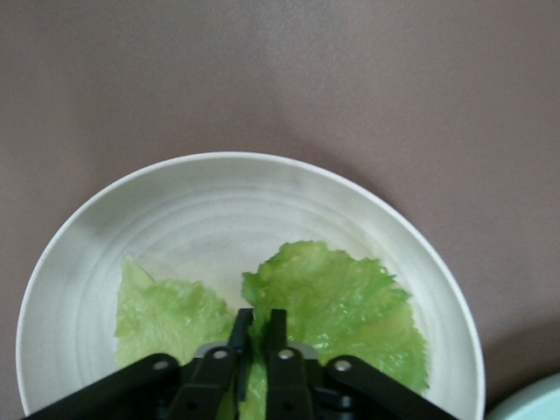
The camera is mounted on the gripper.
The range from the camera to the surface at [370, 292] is 15.2 cm.
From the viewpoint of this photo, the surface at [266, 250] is 16.8 cm away.
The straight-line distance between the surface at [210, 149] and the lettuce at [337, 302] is 9.8 cm.
